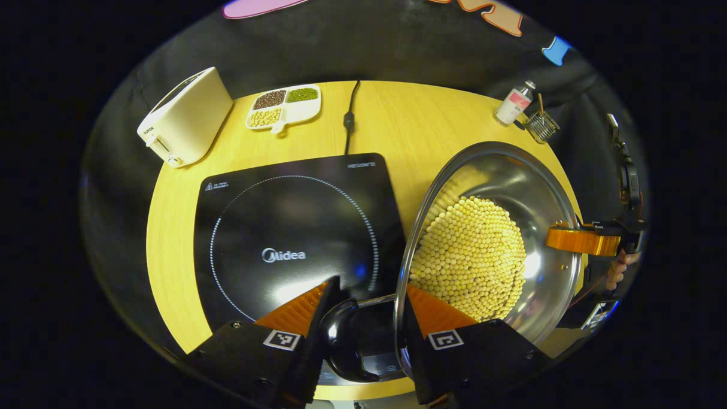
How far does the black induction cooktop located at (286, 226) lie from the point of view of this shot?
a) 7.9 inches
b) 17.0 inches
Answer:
a
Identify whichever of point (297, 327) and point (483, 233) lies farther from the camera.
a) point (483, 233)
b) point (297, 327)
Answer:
a
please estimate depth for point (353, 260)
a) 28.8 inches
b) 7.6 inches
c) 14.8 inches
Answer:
b
